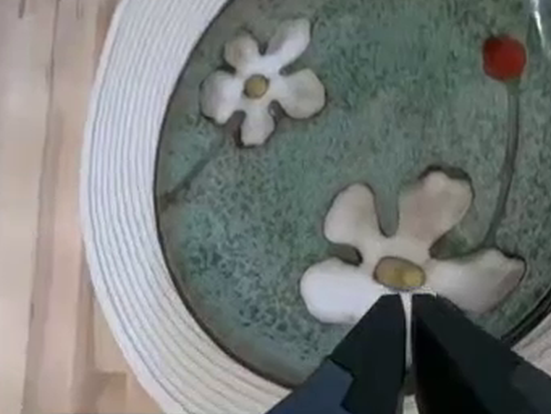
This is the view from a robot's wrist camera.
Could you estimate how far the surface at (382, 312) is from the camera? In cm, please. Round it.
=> around 9cm
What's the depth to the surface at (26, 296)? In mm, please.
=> around 355mm
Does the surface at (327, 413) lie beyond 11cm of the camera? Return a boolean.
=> false
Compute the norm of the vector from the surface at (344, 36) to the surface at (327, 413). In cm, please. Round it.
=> around 22cm
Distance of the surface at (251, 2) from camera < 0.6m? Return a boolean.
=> true
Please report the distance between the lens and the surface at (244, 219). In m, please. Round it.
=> around 0.26m
